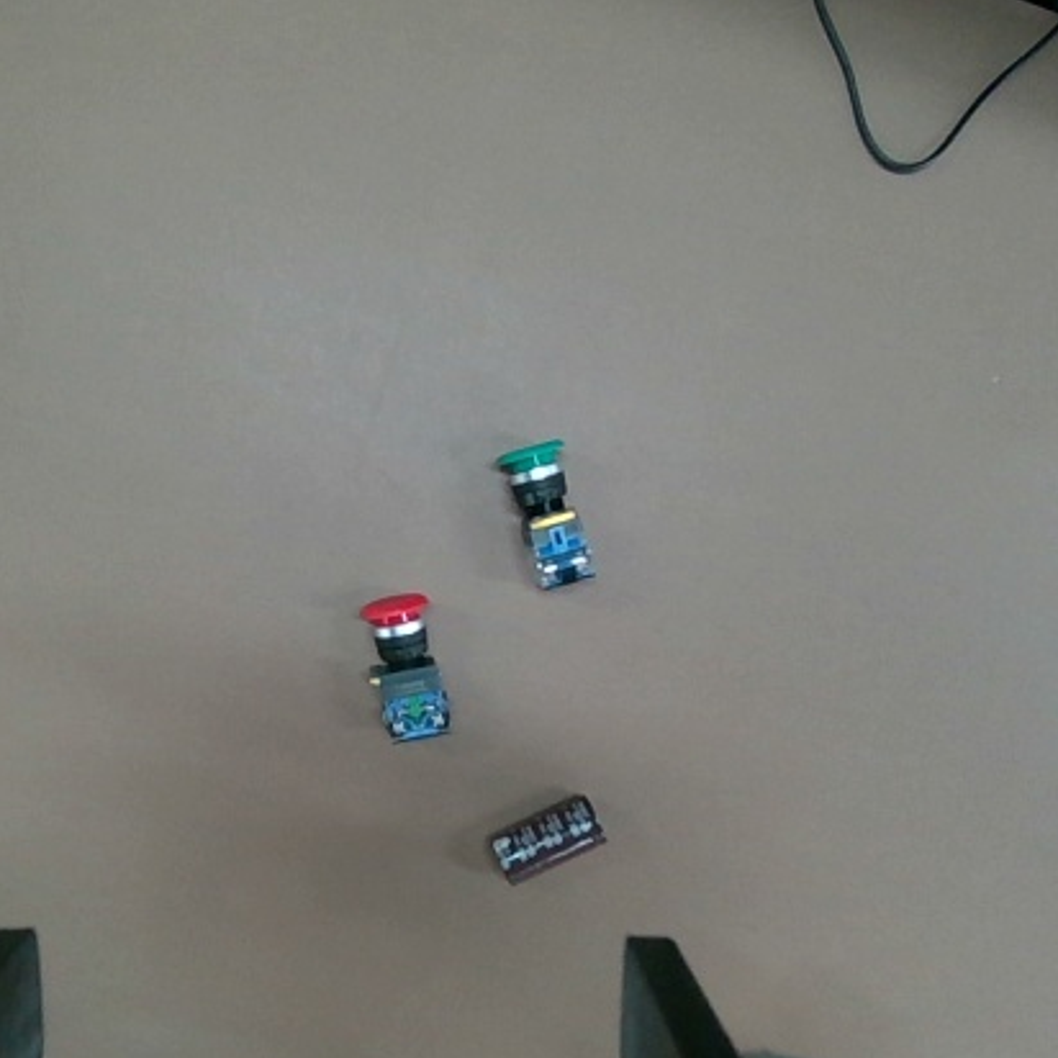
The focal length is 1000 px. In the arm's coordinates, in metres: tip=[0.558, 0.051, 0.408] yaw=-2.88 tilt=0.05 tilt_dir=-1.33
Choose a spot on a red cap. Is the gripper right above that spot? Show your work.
Red cap: at (391, 609)
Going straight down, the gripper lands at: (380, 661)
Error right in the image ≈ 0.007 m
Error up in the image ≈ 0.030 m
Image right, in the arm's axes = (cos(yaw), sin(yaw)) = (cos(-2.88), sin(-2.88)) = (-0.966, -0.259)
Image up, in the arm's axes = (-sin(yaw), cos(yaw)) = (0.259, -0.966)
Move = error right × image right + error up × image up = 0.007 × (-0.966, -0.259) + 0.030 × (0.259, -0.966) = (0.001, -0.031) m
New position = tip + move = (0.558, 0.051) + (0.001, -0.031) = (0.559, 0.020) m
Distance to move = √(0.001² + (-0.031)²) = 0.031 m
Lined up (within 0.02 m)? 0.031 ≥ 0.02, so no
